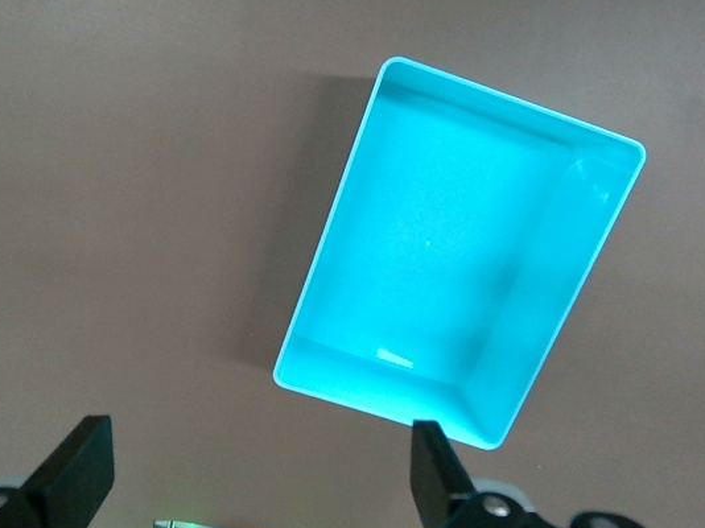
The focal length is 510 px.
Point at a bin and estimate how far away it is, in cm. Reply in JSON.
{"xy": [460, 263], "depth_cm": 56.3}
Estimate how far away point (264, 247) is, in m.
0.567
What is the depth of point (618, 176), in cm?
45.1
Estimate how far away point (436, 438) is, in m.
0.132
